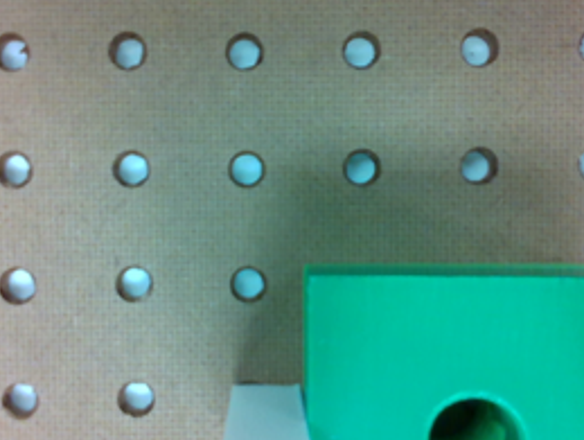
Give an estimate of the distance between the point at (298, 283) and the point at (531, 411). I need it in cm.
The 3D distance between the point at (298, 283) and the point at (531, 411) comes to 5.5 centimeters.
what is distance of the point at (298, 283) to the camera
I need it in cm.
The depth of the point at (298, 283) is 14.8 centimeters.
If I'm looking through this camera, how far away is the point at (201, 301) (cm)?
The point at (201, 301) has a depth from the camera of 14.8 centimeters.
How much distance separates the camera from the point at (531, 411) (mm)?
The point at (531, 411) appears at a camera distance of 111 millimeters.
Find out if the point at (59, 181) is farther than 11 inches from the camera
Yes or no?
No.
